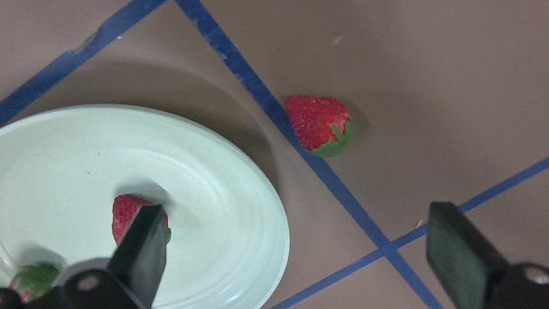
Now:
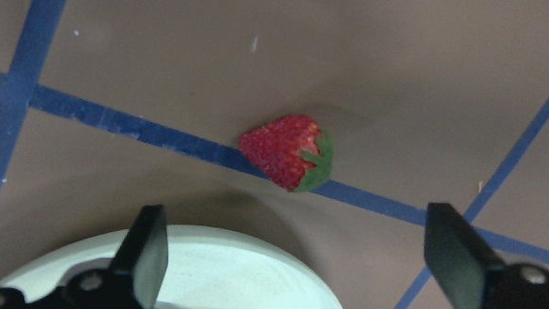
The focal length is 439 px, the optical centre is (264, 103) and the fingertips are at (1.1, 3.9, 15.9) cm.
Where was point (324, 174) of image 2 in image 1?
[338, 148]
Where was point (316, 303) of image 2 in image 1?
[266, 246]
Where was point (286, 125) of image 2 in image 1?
[331, 104]
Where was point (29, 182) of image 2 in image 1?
[134, 48]
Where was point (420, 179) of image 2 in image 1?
[382, 196]
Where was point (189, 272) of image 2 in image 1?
[193, 175]
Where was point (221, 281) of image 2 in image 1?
[211, 195]
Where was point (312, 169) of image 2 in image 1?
[333, 141]
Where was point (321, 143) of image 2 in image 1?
[347, 127]
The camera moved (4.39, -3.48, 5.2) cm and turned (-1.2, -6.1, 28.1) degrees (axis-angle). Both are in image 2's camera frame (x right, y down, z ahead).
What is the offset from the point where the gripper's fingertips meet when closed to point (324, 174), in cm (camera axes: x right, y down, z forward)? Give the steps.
Match in image 1: (338, 148)
Lens distortion: small
Without the rotation = (338, 148) rotated by (1.2, 6.1, -28.1) degrees = (396, 88)
Parallax in y = 88 - 174 = -86 px
Pixels from centre = 88 - 103 = -15 px
Depth = (focal length * move down - pixels from centre * move ahead) / parallax = (439 * (-3.48) - (-15) * 5.2) / (-86) = (-1527.72 - (-78)) / (-86) = -1449.72 / (-86) = 16.9 cm
Right of the camera = (x - centre x) * depth / focal length = (324 - 264) * 16.9 / 439 = 2.3 cm
Down from the camera = (y - centre y) * depth / focal length = (174 - 103) * 16.9 / 439 = 2.7 cm
From the fingertips = (right, down, depth) - fingertips = (2.3, 2.7, 16.9) - (1.1, 3.9, 15.9) = (1.2, -1.2, 1.0) cm
Between the fingers? maybe
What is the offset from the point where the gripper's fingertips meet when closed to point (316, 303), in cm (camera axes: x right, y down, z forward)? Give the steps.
Match in image 1: (266, 246)
Lens distortion: small
Without the rotation = (266, 246) rotated by (1.2, 6.1, -28.1) degrees = (377, 209)
Parallax in y = 209 - 303 = -94 px
Pixels from centre = 209 - 103 = 106 px
Depth = (focal length * move down - pixels from centre * move ahead) / parallax = (439 * (-3.48) - 106 * 5.2) / (-94) = (-1527.72 - 551.2) / (-94) = -2078.92 / (-94) = 22.1 cm
Right of the camera = (x - centre x) * depth / focal length = (316 - 264) * 22.1 / 439 = 2.6 cm
Down from the camera = (y - centre y) * depth / focal length = (303 - 103) * 22.1 / 439 = 10.1 cm
From the fingertips = (right, down, depth) - fingertips = (2.6, 10.1, 22.1) - (1.1, 3.9, 15.9) = (1.5, 6.2, 6.2) cm
Between the fingers? no
